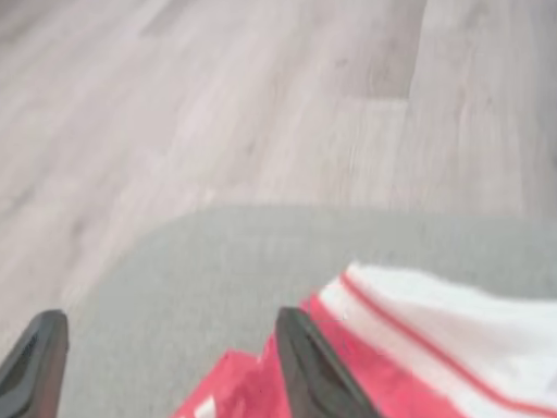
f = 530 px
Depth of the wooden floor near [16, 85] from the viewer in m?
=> 1.36 metres
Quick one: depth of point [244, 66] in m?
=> 1.31 metres
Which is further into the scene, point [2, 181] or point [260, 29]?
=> point [260, 29]
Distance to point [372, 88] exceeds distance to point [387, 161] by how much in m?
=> 0.19 metres
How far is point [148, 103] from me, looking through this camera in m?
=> 1.22 metres
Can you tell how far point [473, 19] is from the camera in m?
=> 1.37 metres
